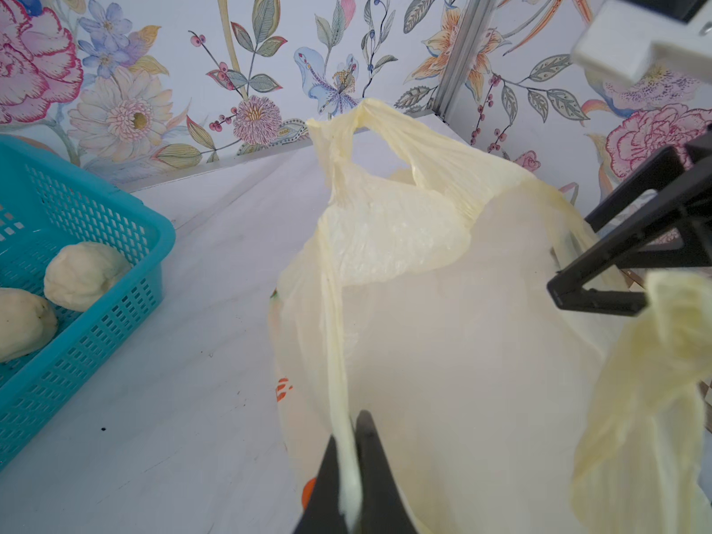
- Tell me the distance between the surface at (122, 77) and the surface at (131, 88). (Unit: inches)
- I get 0.5 inches.
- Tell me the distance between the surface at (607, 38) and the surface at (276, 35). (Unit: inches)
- I get 18.8 inches.
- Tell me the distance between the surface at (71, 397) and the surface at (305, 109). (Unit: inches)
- I get 20.8 inches.
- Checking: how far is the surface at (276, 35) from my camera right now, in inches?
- It's about 18.1 inches away.
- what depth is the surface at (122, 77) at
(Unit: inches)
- 15.3 inches.
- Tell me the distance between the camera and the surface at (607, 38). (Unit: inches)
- That's 4.8 inches.
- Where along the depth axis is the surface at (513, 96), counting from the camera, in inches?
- 24.5 inches.
